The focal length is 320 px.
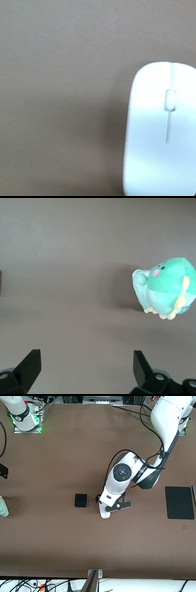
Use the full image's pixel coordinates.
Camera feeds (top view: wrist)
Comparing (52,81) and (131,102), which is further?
(52,81)

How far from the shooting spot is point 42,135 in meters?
0.26

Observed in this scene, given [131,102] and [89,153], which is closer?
[131,102]

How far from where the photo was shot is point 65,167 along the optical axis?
26.2cm

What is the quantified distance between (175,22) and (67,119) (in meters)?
0.11

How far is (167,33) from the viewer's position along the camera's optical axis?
0.24m

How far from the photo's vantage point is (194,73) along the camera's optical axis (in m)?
0.23

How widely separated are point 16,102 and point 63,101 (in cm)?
3.5

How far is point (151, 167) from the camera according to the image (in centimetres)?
23.9

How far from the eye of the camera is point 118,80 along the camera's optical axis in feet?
0.81

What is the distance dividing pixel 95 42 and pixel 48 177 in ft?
0.37

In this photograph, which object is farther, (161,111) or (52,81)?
(52,81)

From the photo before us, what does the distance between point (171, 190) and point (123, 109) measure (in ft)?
0.24

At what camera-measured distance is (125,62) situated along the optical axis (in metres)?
0.25

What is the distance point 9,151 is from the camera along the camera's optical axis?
264 millimetres

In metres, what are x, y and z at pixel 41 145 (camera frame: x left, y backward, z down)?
(0.043, -0.261, 0.036)

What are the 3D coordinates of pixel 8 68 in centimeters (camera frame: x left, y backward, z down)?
(6.5, -25.5, -2.3)
